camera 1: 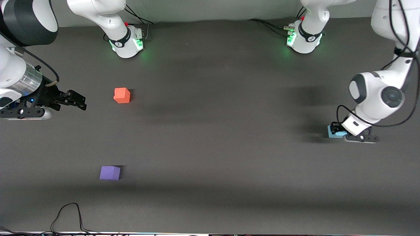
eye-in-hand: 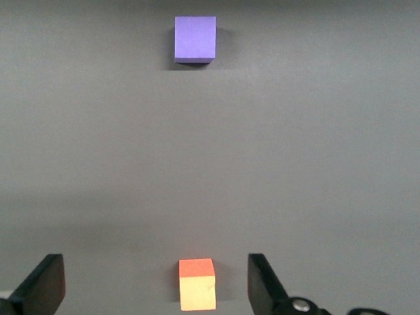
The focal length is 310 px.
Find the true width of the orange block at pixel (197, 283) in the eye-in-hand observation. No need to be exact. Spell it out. sixty-two millimetres
